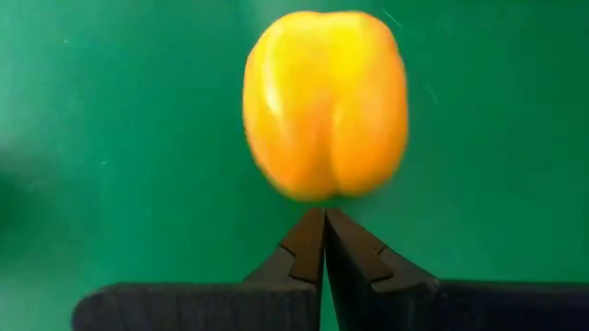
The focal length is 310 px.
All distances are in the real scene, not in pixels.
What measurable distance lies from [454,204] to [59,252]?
0.223 metres

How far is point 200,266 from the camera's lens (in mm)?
165

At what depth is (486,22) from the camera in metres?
0.208

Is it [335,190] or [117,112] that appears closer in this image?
[335,190]

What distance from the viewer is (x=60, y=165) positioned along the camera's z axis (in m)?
0.179

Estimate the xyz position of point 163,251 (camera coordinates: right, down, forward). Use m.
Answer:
(-0.072, 0.047, 0.167)

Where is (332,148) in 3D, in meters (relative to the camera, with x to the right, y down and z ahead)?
(0.014, -0.006, 0.114)

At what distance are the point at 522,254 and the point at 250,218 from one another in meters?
0.154

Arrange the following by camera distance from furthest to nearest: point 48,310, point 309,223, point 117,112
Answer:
point 117,112
point 48,310
point 309,223

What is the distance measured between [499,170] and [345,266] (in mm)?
154

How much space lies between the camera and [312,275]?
2.38 inches

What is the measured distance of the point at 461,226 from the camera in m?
0.171

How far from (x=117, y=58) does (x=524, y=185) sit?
265 millimetres

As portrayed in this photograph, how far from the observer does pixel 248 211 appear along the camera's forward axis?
17.3 cm

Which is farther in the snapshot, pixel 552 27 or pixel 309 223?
pixel 552 27

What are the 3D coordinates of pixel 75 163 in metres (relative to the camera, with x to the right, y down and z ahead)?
(-0.129, -0.001, 0.179)

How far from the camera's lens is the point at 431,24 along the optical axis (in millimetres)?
207

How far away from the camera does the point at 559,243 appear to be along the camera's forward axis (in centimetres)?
16.8

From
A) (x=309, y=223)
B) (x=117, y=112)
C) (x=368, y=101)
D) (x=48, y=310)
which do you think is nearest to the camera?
(x=309, y=223)

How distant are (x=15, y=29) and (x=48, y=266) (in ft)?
0.520

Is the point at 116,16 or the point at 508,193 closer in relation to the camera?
the point at 508,193

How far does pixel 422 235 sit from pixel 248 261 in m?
0.098

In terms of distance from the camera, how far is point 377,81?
11.1 cm
